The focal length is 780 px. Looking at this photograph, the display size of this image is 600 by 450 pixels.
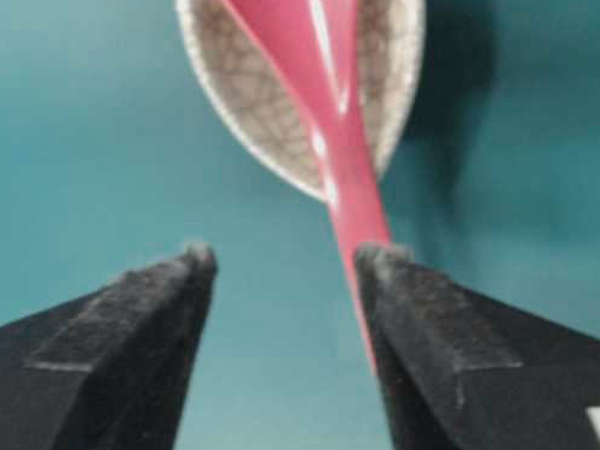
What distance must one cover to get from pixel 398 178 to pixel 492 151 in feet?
0.088

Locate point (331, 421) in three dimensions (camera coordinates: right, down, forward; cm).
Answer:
(0.9, 5.8, 23.1)

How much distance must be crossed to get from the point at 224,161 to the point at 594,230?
107 mm

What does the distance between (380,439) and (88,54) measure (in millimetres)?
148

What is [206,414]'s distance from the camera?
0.796 ft

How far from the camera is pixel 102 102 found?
24.6 centimetres

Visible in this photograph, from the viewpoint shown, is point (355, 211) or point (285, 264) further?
point (285, 264)

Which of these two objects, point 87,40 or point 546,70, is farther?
point 87,40

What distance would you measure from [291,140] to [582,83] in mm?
78

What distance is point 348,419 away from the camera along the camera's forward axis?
23.0cm

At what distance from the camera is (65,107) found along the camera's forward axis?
0.250m

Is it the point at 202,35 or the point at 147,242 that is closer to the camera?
the point at 202,35

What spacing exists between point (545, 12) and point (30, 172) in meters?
0.165

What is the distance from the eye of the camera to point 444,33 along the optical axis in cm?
21.5

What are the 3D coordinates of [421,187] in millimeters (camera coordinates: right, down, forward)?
(34, -11, 220)

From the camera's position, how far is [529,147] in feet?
0.692

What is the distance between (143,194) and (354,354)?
8.2 centimetres

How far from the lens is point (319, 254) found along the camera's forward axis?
0.753 ft

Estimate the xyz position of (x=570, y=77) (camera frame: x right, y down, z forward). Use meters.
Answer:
(0.071, -0.039, 0.207)

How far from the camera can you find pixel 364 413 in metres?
0.228

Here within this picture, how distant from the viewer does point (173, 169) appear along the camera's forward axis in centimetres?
24.1
